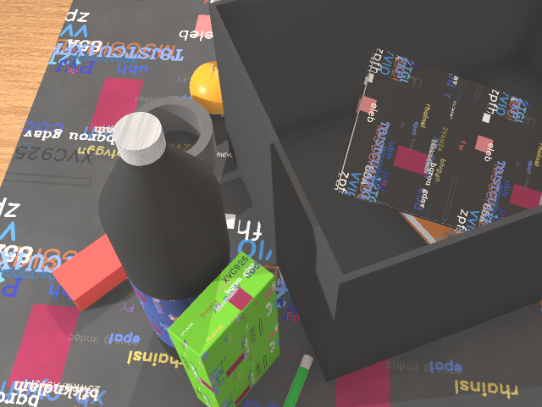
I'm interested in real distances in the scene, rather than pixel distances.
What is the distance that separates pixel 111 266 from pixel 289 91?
0.886 ft

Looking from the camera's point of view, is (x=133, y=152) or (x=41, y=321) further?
(x=41, y=321)

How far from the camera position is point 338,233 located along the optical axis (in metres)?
0.708

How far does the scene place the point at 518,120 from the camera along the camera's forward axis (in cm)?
66.8

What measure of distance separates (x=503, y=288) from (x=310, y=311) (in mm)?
174

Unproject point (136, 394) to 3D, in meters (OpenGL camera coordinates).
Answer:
(-0.129, -0.184, -0.625)

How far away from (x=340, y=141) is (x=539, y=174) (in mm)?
225

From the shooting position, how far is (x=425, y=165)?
64.7 cm

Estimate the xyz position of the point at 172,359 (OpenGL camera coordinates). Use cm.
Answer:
(-9.7, -15.4, -64.2)

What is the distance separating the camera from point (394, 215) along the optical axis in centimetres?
71.8

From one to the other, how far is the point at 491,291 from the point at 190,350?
10.92 inches

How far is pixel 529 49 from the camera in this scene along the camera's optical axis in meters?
0.812

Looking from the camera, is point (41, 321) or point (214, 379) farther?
point (41, 321)

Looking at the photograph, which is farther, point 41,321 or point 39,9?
point 39,9

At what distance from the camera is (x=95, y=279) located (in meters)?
0.661

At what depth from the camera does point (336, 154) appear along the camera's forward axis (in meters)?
0.765

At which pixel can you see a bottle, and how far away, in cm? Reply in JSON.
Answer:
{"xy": [163, 221], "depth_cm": 43.0}

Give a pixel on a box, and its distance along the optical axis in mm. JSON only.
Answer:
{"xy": [229, 333], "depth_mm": 481}

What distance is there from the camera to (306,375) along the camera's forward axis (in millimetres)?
624
